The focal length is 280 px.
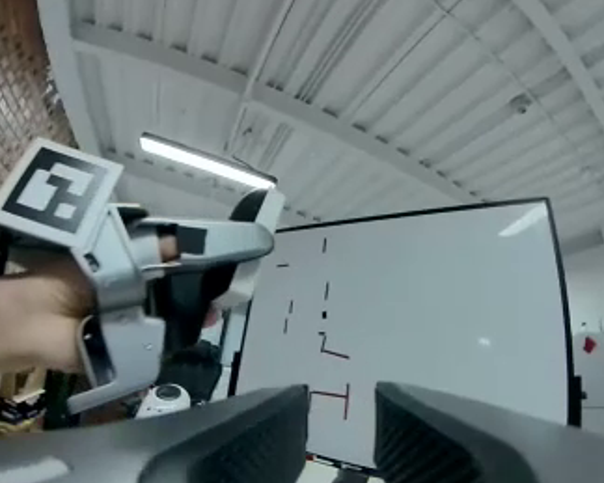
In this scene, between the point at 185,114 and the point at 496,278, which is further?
the point at 185,114

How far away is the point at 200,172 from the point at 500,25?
321.9cm

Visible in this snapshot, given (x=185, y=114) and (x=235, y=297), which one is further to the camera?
(x=185, y=114)

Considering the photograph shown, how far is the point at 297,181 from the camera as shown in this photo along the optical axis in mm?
3171

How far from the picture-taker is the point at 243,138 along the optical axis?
261.1 cm

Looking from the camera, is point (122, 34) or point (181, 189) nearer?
point (122, 34)

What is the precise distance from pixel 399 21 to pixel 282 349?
1.862 meters

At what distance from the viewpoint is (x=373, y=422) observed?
2.560ft

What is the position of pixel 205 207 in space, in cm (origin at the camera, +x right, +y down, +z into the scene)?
(-138.4, -48.2, 400.1)

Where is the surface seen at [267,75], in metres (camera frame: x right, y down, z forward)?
(-0.274, -1.215, 1.915)

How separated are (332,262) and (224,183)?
2.717m

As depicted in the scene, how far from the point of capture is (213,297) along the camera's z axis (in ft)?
0.775

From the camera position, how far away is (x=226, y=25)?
5.171 ft

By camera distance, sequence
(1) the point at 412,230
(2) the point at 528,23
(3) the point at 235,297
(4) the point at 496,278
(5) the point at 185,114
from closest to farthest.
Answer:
(3) the point at 235,297 → (4) the point at 496,278 → (1) the point at 412,230 → (2) the point at 528,23 → (5) the point at 185,114

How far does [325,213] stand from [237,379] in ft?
9.365

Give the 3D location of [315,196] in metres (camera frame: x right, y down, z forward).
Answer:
(0.165, -0.546, 3.410)

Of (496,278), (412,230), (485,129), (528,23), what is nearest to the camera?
(496,278)

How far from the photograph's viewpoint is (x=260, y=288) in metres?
1.271

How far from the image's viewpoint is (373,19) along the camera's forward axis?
1.385m

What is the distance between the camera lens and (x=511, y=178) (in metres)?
2.359

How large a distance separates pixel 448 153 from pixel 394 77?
0.959m

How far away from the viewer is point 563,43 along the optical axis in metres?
0.965

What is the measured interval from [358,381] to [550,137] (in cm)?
249.4
